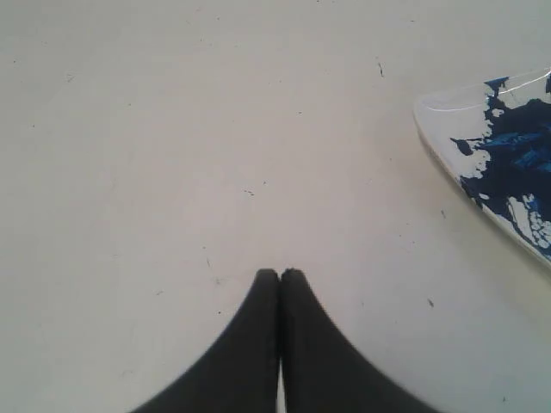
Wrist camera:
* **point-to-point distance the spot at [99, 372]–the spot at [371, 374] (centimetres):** 20
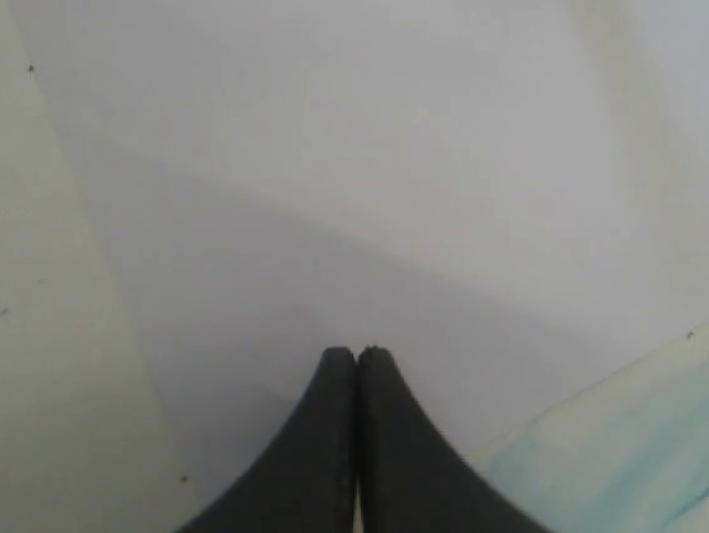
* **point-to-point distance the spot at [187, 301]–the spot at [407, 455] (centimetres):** 7
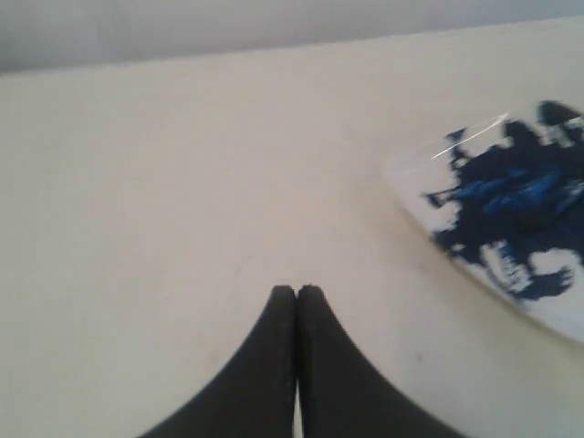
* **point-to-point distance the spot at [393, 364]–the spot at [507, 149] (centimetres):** 26
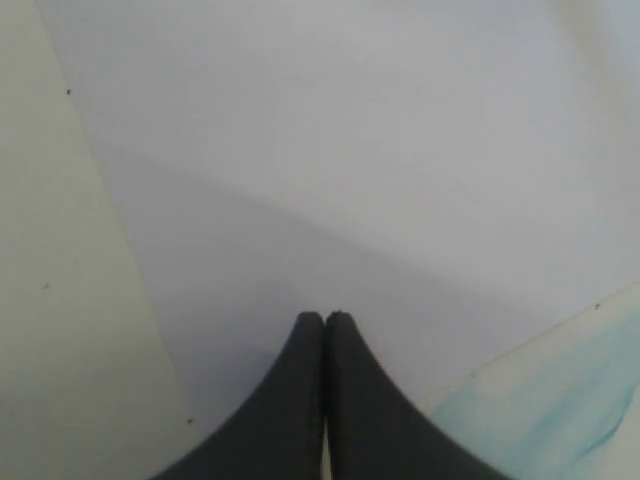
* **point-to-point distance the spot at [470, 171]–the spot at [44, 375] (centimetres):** 13
